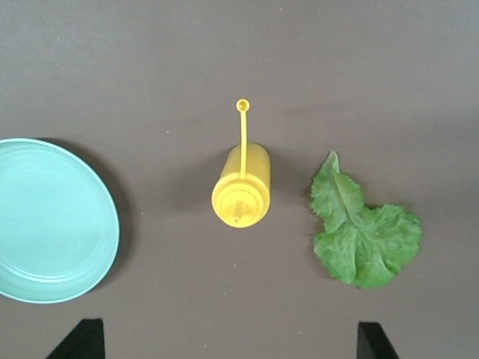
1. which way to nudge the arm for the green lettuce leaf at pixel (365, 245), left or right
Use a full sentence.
To line up with the green lettuce leaf at pixel (365, 245), the gripper must shift right.
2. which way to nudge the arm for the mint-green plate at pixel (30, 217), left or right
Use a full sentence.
To line up with the mint-green plate at pixel (30, 217), the gripper must shift left.
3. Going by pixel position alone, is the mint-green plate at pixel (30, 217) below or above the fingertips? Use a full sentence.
In the picture, the mint-green plate at pixel (30, 217) is above the fingertips.
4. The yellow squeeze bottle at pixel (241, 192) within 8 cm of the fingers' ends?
nope
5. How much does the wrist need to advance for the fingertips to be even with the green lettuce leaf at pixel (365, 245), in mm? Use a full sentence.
Looking down the gripper's axis, the fingertips are behind the green lettuce leaf at pixel (365, 245) by 328 mm.
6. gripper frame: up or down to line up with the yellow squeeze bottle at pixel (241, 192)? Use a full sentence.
For pointing at the yellow squeeze bottle at pixel (241, 192), the required vertical shift in the gripper frame is up.
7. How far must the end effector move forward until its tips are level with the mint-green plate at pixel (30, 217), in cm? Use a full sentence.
Looking down the gripper's axis, the fingertips are behind the mint-green plate at pixel (30, 217) by 33.8 cm.
